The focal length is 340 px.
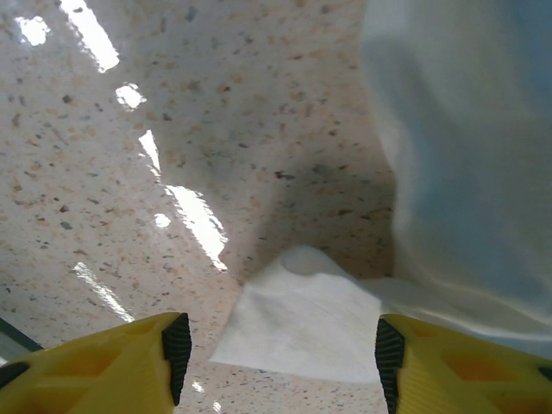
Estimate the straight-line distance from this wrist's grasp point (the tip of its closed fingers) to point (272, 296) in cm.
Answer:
1.5

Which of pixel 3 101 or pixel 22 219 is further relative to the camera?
pixel 22 219

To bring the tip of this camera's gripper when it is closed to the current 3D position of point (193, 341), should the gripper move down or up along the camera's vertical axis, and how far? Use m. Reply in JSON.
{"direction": "down", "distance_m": 0.030}

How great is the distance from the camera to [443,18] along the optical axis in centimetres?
8.2

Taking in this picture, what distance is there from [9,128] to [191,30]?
0.06 meters

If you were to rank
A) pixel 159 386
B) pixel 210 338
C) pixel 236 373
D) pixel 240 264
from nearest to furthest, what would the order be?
pixel 159 386, pixel 240 264, pixel 210 338, pixel 236 373

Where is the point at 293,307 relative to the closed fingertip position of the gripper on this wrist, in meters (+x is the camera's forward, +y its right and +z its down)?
(0.015, 0.004, -0.002)

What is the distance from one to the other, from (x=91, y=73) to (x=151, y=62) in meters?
0.02

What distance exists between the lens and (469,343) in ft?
0.23

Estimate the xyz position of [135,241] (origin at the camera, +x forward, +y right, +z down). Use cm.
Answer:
(12.1, -5.1, 1.3)

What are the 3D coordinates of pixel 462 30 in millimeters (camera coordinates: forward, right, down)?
(84, 47, -45)

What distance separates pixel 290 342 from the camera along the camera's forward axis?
116 mm

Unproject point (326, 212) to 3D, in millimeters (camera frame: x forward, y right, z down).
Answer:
(117, 18, 2)

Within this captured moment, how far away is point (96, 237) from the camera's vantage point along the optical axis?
4.68 inches

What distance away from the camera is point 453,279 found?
9.8cm

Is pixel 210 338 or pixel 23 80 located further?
pixel 210 338

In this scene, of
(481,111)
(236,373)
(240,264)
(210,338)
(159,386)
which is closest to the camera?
(159,386)

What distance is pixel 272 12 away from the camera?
8.0cm

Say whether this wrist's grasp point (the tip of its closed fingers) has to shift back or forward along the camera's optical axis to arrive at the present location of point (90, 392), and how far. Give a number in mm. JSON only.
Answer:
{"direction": "back", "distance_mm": 38}

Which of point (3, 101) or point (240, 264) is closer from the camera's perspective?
point (3, 101)

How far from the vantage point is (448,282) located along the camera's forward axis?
0.10 meters

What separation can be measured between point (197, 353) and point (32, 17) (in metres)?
0.15

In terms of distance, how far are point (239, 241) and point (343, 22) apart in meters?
0.08

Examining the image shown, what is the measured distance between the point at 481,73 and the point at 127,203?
113 millimetres

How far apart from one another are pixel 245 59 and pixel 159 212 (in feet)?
0.19

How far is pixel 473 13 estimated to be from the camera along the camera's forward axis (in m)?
0.08

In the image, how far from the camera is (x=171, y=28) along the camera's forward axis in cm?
8.1
